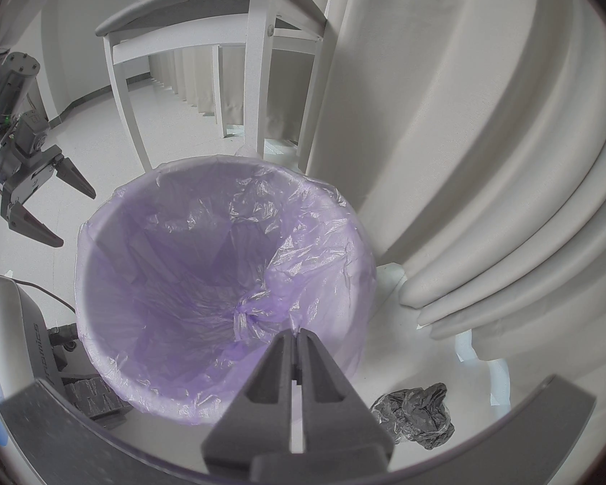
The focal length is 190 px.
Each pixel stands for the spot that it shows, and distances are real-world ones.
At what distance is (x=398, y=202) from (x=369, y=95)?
0.592 feet

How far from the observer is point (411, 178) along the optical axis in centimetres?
25.0

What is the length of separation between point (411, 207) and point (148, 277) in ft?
1.147

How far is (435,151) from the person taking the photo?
0.663 feet

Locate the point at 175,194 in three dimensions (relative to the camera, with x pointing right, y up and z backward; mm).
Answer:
(-123, 46, -155)

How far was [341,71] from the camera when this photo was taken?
0.725ft

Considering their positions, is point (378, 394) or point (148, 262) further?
point (378, 394)

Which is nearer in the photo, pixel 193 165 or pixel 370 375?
pixel 193 165

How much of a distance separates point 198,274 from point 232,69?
0.744 m

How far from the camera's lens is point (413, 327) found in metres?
0.354

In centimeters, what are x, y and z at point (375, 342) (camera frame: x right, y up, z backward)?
(14.1, -19.5, -32.8)

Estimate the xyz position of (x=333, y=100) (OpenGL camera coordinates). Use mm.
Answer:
(54, 234, -261)

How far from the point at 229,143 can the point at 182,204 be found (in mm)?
600

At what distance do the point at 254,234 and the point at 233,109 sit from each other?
70.7 cm

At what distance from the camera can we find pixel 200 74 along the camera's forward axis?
0.578 m

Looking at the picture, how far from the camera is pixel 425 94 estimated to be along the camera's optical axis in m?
0.211

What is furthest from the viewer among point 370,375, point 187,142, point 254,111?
point 187,142

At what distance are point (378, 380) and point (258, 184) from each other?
38.1 centimetres

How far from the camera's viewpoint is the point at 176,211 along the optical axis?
0.160m

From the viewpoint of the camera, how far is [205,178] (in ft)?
0.543

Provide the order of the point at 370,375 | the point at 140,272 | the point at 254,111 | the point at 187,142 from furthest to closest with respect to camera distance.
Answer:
the point at 187,142
the point at 370,375
the point at 254,111
the point at 140,272

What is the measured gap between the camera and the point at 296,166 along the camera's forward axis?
603 mm

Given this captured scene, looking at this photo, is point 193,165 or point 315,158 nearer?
point 193,165
